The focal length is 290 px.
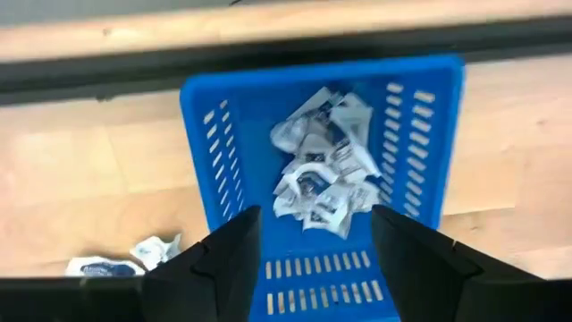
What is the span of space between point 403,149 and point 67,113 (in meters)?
0.19

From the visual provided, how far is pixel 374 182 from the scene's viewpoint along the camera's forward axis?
0.629 ft

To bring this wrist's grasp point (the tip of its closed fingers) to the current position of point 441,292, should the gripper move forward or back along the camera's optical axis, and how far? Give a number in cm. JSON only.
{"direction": "back", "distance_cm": 4.5}

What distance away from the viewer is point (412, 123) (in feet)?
0.49

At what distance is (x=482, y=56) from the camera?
155mm

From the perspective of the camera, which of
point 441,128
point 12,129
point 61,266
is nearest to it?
point 441,128

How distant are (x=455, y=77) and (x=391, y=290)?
85 millimetres

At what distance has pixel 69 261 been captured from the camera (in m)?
0.21

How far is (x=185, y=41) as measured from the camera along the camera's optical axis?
15.3cm

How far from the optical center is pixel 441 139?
0.425ft

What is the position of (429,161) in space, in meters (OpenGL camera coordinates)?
(0.068, 0.001, -0.140)

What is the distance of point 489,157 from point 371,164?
0.312 feet

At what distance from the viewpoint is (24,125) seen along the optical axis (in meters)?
0.16

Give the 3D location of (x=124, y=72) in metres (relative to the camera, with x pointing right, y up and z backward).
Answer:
(-0.078, 0.044, -0.137)

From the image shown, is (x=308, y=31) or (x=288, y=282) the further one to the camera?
(x=288, y=282)

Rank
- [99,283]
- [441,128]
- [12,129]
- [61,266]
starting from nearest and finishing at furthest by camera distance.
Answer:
[99,283] → [441,128] → [12,129] → [61,266]

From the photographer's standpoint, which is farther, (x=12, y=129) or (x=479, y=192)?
(x=479, y=192)

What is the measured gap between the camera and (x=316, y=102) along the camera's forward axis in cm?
16.7

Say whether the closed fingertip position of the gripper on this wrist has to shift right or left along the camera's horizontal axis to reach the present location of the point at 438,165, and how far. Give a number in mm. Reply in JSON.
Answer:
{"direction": "right", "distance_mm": 60}

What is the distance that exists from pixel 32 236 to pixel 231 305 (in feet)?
0.67

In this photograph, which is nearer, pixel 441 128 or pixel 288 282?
pixel 441 128

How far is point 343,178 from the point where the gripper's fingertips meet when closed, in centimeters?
7.0

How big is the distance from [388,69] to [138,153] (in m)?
0.15

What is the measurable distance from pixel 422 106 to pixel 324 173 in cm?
6.3

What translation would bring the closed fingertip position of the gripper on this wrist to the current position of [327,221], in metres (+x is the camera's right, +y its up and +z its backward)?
(0.016, -0.019, -0.084)

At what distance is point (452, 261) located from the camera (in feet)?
0.21

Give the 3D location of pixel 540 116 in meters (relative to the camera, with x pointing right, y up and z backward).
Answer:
(0.163, 0.031, -0.185)
